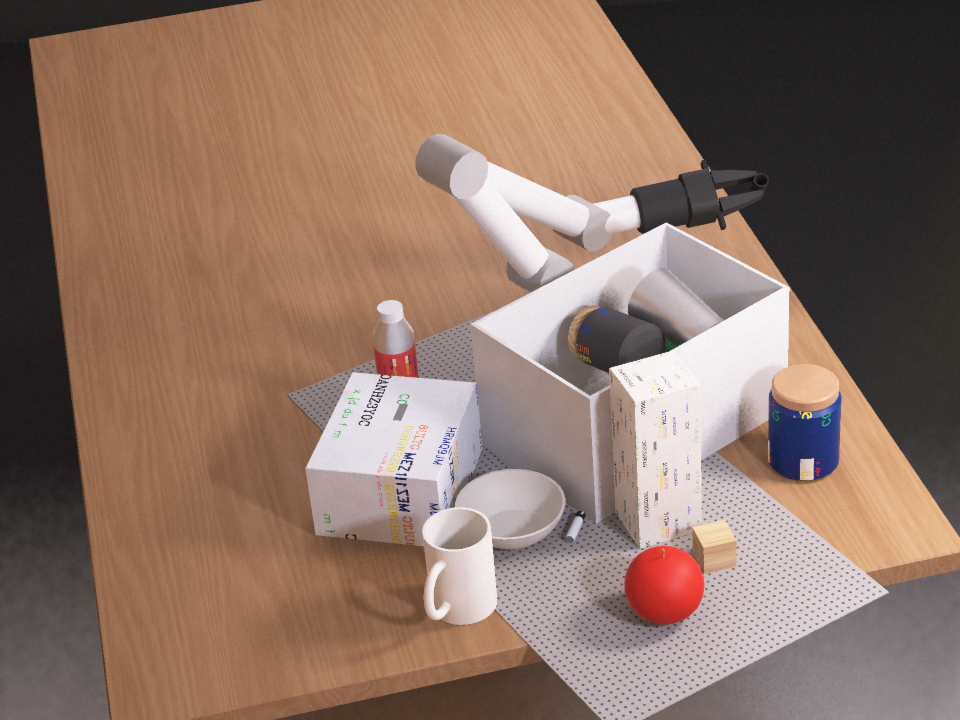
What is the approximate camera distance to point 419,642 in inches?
83.04

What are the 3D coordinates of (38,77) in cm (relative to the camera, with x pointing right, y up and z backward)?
(-70.2, 44.9, -324.3)

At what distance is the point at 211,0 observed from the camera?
5183 mm

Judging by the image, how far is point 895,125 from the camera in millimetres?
4574

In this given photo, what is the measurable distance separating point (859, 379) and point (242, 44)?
4.344ft

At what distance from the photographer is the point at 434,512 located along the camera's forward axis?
2.20 m

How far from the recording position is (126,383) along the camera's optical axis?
8.301 ft

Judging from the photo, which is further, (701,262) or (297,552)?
(701,262)

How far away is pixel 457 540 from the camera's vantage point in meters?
2.15

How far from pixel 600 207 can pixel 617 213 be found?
2.3 cm

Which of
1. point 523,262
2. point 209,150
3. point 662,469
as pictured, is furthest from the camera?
point 209,150

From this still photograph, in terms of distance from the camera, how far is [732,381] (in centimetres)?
229.5

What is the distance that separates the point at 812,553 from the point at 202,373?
80.9 cm

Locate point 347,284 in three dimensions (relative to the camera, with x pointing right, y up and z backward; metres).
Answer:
(-0.174, 0.099, -2.679)

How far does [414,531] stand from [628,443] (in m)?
0.26

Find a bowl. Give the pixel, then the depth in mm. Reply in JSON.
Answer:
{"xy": [515, 505], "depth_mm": 2267}

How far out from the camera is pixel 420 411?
227.4 cm

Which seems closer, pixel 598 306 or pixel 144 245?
pixel 598 306

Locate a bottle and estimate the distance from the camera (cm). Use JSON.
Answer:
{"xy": [394, 342], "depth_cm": 239.8}
